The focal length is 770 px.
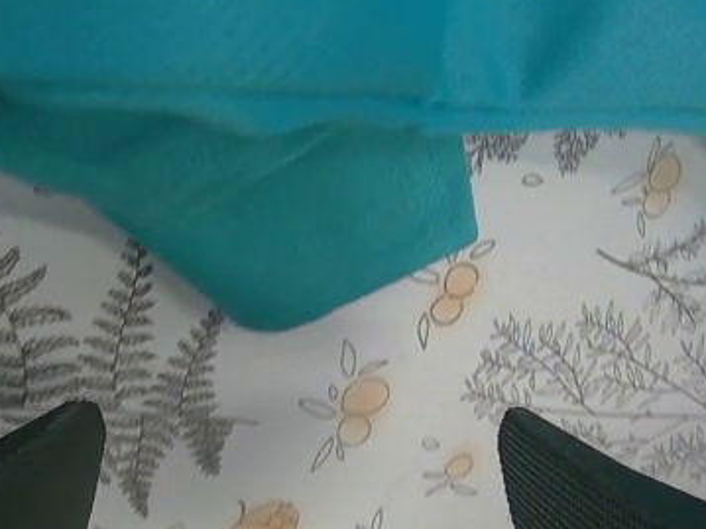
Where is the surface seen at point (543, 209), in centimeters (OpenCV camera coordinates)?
(4.5, -1.3, 19.0)

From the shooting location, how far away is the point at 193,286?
0.485ft

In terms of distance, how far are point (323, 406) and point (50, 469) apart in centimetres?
7.7

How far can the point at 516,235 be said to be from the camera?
0.620ft

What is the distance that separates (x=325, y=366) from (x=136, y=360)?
45 mm

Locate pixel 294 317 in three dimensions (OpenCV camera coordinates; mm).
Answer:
(-12, 10, 150)

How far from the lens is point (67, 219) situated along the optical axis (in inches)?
5.58

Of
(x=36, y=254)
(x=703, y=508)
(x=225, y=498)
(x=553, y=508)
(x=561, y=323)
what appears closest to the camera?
(x=703, y=508)

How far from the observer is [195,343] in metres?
0.16

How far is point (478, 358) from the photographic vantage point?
20.0 centimetres

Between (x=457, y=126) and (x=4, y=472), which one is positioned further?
(x=457, y=126)

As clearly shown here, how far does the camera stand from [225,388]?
171 millimetres

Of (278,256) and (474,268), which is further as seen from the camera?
(474,268)

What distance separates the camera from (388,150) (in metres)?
0.15

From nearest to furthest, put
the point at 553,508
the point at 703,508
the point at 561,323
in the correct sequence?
the point at 703,508, the point at 553,508, the point at 561,323

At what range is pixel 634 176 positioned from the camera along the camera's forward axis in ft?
0.65

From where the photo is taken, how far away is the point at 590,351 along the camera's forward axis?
21.7cm

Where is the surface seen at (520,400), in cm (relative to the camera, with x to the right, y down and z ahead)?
(4.6, 3.7, 21.3)

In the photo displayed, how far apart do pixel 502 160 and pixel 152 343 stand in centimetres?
8.8

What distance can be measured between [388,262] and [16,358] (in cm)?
7.7

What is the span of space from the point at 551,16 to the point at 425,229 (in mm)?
47

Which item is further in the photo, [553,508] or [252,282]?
[252,282]
